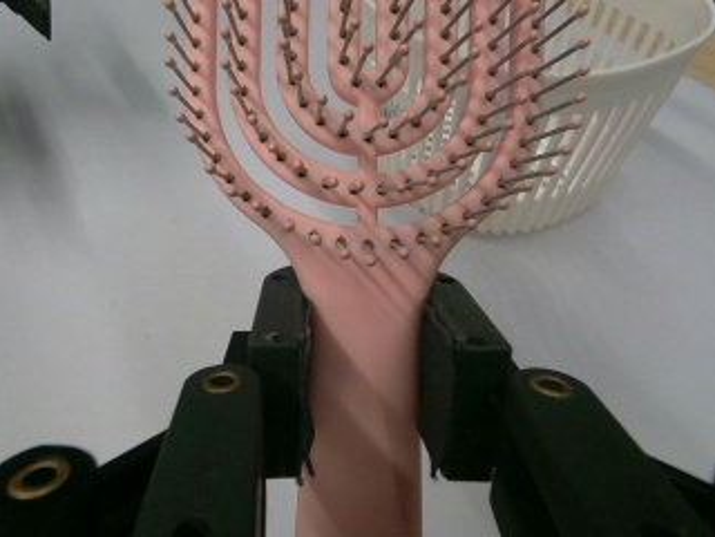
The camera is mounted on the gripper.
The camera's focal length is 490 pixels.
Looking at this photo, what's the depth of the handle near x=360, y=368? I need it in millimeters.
84 mm
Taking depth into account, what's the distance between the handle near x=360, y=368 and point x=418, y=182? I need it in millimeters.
32 mm
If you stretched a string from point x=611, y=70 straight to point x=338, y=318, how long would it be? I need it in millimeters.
149 mm
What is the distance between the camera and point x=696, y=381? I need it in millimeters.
220 mm
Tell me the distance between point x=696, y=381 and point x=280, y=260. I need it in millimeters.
195 mm
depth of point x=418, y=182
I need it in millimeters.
76 mm
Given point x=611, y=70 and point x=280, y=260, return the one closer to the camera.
point x=611, y=70
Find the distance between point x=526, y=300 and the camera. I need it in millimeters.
241 mm
